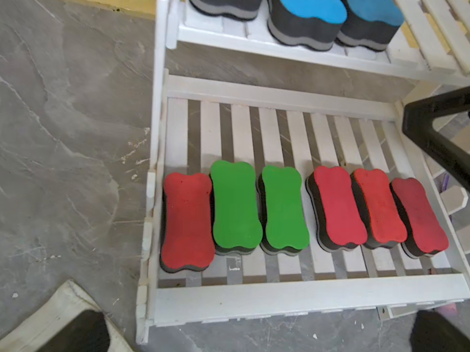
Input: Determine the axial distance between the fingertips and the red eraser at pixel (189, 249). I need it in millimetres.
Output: For the fingertips to be even with the red eraser at pixel (189, 249), the arm must advance 113 mm.
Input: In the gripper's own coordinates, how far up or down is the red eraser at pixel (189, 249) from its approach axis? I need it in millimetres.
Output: In the end effector's frame, the vertical correction needed to align with the red eraser at pixel (189, 249) is 78 mm down.
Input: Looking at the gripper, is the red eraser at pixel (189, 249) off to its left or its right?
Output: From the hand's current position, the red eraser at pixel (189, 249) is to the left.
